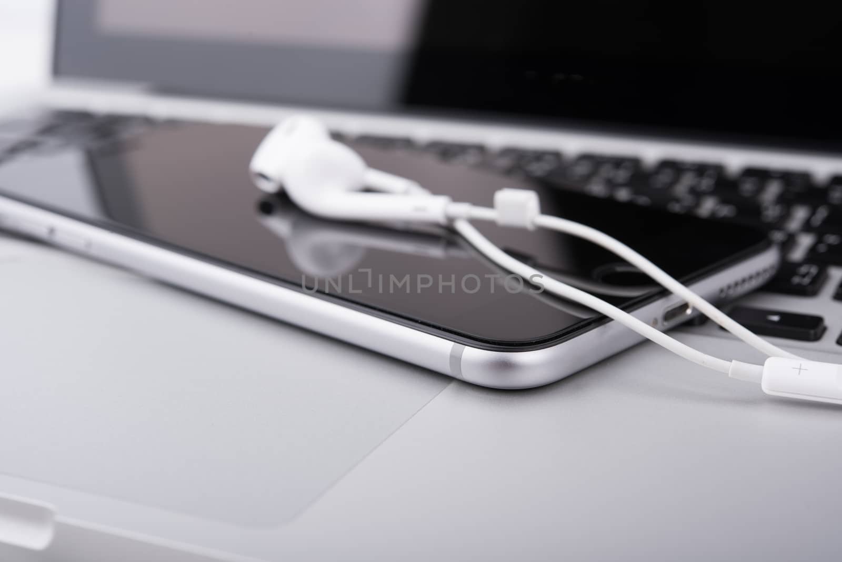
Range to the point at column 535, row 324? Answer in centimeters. 20.3 centimeters
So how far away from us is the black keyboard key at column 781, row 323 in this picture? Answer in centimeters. 21.6 centimeters
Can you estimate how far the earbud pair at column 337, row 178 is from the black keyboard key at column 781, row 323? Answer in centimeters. 9.5 centimeters
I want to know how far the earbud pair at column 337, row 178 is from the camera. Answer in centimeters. 25.7 centimeters
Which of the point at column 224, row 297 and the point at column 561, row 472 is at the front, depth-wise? The point at column 561, row 472
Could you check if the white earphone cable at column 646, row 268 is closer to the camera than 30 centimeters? Yes
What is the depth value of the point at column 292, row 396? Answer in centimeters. 20.0 centimeters
